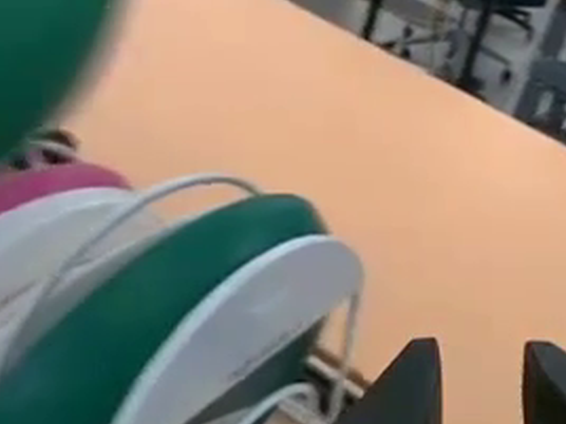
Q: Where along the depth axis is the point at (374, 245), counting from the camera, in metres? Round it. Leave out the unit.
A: 0.76
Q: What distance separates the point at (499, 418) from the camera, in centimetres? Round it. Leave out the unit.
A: 57
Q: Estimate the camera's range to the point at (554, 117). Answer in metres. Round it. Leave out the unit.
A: 2.56
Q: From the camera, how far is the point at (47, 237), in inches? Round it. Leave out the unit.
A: 15
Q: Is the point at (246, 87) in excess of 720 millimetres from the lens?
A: Yes
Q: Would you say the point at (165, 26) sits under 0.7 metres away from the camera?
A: No
